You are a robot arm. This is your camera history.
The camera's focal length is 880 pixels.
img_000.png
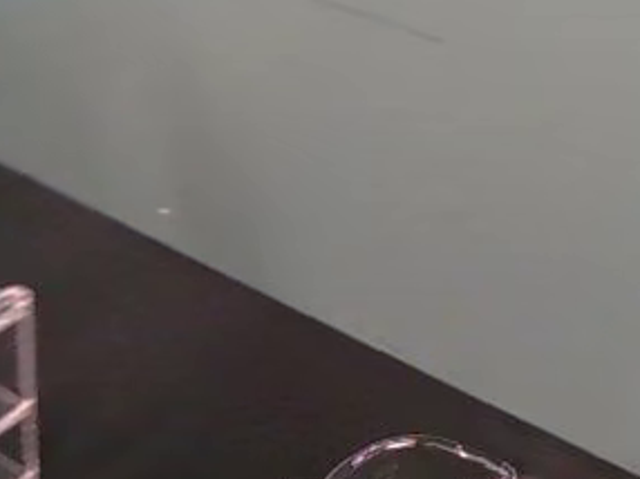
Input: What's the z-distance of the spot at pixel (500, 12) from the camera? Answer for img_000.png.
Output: Maybe 0.617 metres.
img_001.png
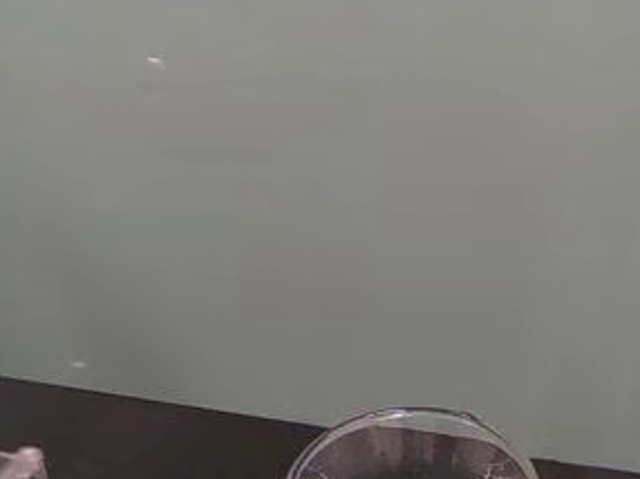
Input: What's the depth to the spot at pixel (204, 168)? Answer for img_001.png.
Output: 0.818 metres, roughly.
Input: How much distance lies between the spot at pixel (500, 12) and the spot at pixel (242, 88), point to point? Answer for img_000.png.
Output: Straight line: 0.248 metres.
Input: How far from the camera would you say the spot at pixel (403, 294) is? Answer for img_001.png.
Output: Estimated at 0.830 metres.
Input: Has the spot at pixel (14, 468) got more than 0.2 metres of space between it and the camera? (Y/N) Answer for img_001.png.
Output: Y.
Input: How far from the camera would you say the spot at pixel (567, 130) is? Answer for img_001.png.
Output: It's 0.702 metres away.
